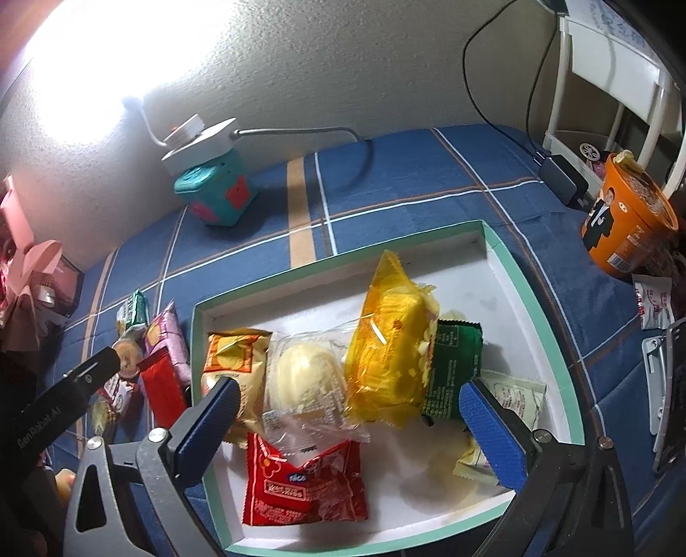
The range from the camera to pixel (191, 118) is 21.9 cm.
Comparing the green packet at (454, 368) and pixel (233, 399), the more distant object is the green packet at (454, 368).
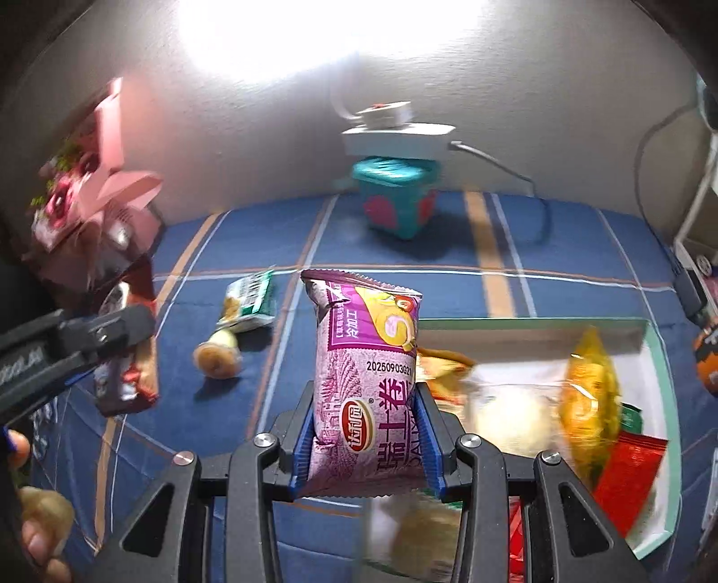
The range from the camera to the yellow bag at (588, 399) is 14.2 cm.
